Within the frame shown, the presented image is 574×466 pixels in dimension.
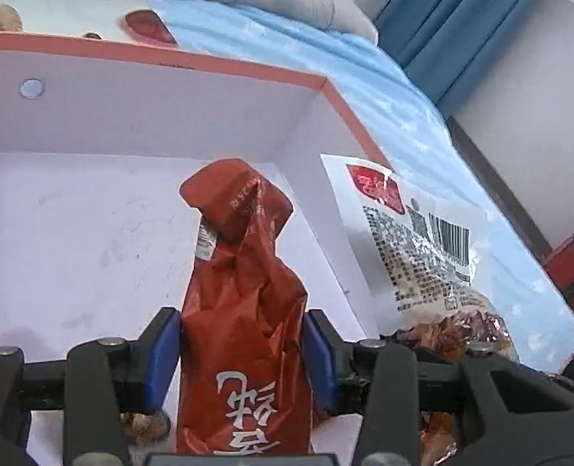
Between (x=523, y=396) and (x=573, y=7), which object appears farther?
(x=573, y=7)

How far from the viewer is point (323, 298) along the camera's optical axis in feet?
1.387

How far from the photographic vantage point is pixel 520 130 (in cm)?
203.7

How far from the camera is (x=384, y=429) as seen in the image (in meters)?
0.072

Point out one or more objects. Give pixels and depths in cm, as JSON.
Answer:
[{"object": "red snack pouch", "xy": [244, 300], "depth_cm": 13.8}, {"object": "pink-rimmed box", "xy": [153, 59], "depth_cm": 35.1}]

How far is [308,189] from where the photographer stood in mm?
475

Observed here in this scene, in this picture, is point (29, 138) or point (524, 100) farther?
point (524, 100)

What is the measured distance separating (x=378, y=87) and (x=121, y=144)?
50.5 cm

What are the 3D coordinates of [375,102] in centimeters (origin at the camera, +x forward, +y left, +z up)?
(73.7, -14.1, 20.1)

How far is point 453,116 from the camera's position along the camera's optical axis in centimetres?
230.4

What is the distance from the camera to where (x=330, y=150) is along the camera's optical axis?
1.458 ft

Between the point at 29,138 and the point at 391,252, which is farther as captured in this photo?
the point at 29,138

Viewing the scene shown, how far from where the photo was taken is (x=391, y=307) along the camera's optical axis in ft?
0.569

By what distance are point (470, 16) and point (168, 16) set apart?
70.99 inches

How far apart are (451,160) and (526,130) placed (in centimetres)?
153.9

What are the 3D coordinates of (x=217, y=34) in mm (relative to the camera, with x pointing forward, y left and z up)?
(626, 92, 271)

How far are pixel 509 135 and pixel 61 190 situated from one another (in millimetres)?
2156

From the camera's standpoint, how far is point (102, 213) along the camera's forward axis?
0.368 metres
